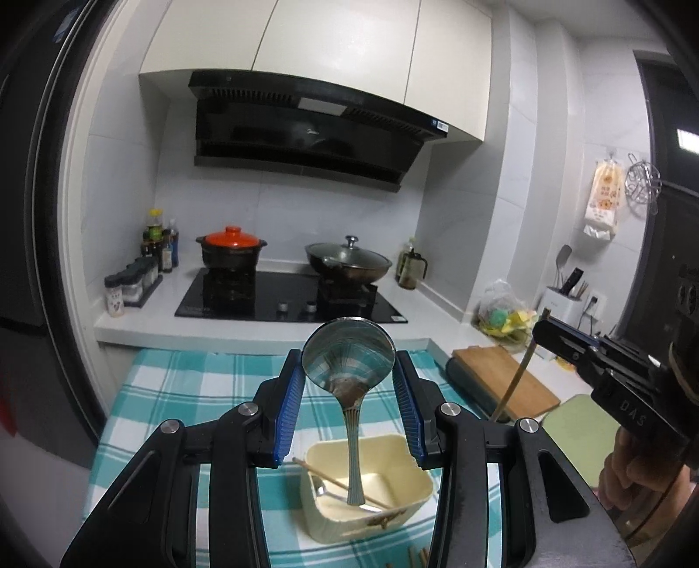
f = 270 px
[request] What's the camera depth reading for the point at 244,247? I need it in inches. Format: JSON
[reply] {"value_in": 31.4}
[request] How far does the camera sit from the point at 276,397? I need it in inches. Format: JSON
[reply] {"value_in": 3.4}
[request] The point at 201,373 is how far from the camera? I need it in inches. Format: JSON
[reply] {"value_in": 21.7}
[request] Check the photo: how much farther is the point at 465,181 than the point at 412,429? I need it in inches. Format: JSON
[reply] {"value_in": 35.5}
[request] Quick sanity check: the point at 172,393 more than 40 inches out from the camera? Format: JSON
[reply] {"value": false}
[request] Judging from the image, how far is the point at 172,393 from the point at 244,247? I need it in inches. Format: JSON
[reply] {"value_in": 19.3}
